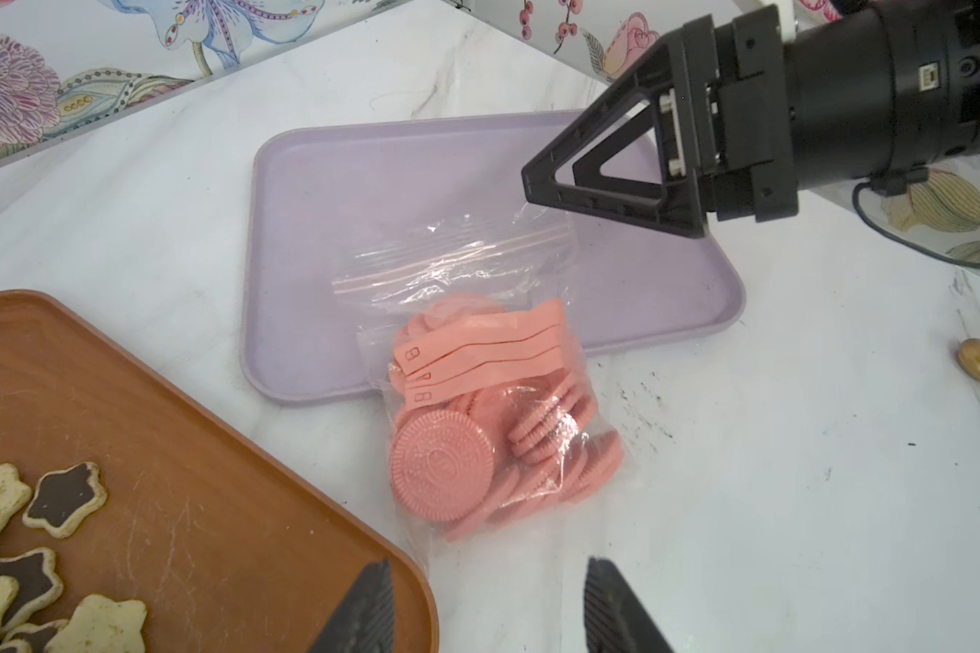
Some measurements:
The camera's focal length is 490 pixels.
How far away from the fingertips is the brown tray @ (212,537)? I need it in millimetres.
~178 millimetres
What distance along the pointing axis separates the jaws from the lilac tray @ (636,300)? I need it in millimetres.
~222 millimetres
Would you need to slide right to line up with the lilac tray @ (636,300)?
yes
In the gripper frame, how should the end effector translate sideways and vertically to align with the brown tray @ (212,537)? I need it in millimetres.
left 124 millimetres; down 92 millimetres
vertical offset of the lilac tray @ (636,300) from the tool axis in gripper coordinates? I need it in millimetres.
down 46 millimetres
